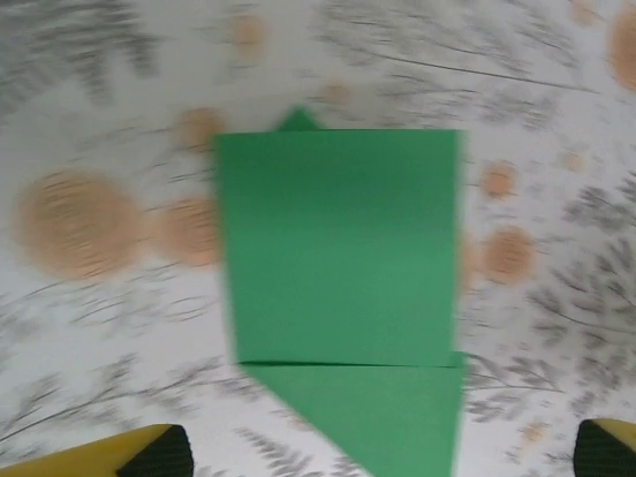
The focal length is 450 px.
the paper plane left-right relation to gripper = left
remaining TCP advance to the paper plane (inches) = 3.9
